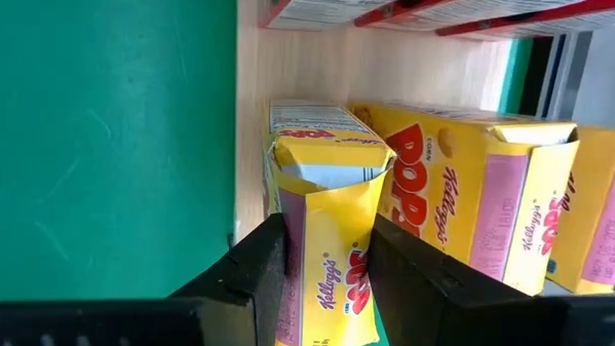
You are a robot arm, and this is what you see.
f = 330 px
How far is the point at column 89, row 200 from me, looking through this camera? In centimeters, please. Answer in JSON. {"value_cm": 24.2}
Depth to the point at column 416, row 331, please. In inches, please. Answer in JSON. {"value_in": 2.8}
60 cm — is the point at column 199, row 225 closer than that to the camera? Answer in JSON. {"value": true}
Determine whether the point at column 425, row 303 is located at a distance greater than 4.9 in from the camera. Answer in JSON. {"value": false}
